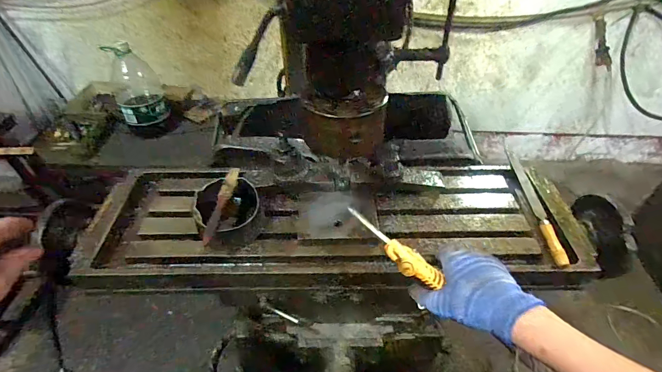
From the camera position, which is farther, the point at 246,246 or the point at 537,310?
the point at 246,246

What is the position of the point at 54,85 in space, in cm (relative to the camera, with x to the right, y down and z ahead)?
(-139.1, -50.7, 178.1)

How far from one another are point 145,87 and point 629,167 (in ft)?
8.58

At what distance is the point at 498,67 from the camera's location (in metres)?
1.72

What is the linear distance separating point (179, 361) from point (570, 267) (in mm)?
634

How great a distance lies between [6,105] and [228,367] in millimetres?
1859

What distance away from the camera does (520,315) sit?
1.212 ft

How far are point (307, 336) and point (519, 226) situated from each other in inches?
16.31

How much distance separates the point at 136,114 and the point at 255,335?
3.790ft

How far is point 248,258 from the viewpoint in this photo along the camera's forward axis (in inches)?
21.87

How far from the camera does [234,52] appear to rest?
1725 millimetres

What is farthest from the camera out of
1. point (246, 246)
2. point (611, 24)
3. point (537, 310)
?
point (611, 24)

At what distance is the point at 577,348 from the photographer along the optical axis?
13.35 inches

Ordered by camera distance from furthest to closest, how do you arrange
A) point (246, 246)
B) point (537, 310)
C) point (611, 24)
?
point (611, 24)
point (246, 246)
point (537, 310)

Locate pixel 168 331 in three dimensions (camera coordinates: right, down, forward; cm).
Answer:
(-27.0, 24.2, 59.0)

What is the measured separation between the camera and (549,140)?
196.2 centimetres

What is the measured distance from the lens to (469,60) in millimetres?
1679

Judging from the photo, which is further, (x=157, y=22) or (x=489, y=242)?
(x=157, y=22)

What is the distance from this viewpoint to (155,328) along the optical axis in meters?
0.58

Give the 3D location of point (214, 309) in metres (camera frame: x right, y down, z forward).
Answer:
(-0.211, 0.224, 0.644)

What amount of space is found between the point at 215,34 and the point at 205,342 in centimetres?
150.2

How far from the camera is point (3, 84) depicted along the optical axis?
1.66 meters

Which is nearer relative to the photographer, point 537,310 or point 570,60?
point 537,310
